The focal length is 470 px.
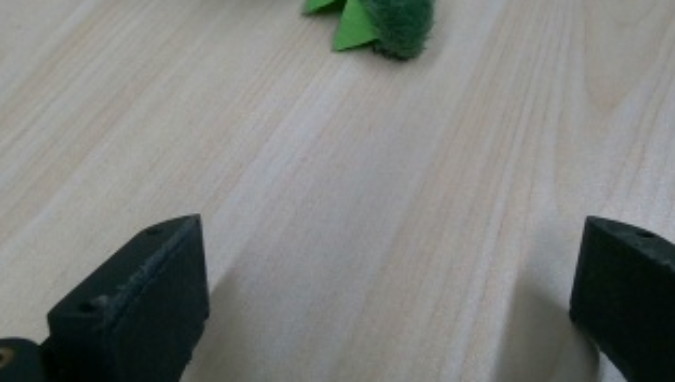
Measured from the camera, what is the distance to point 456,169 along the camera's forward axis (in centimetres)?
12.1

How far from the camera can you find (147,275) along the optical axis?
68 mm

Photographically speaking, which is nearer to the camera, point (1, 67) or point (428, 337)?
point (428, 337)

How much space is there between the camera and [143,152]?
0.412 ft

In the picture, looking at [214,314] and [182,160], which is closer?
[214,314]

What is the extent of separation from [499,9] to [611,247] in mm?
100

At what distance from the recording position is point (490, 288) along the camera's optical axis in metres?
0.105

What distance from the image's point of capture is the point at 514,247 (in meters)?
0.110

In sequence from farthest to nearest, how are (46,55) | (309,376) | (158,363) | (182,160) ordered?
(46,55) → (182,160) → (309,376) → (158,363)

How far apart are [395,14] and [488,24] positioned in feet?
0.120

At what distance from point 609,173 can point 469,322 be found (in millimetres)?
57

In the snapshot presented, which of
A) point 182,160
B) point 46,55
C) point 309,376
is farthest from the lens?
point 46,55

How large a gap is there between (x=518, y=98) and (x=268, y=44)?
7.6 cm

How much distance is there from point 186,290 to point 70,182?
0.208ft

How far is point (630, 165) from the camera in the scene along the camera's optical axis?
121 millimetres

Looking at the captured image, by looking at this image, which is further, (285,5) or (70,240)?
(285,5)

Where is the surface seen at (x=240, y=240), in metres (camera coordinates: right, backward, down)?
(-0.023, -0.112, 0.012)

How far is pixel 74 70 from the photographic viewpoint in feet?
0.463

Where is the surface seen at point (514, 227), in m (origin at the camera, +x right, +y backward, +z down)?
(0.043, -0.113, 0.009)

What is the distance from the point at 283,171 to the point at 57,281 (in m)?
0.058

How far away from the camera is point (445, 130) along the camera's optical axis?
0.419ft

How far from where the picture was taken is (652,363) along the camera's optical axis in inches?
2.77

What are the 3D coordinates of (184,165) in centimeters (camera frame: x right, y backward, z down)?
(-4.0, -12.3, -0.7)
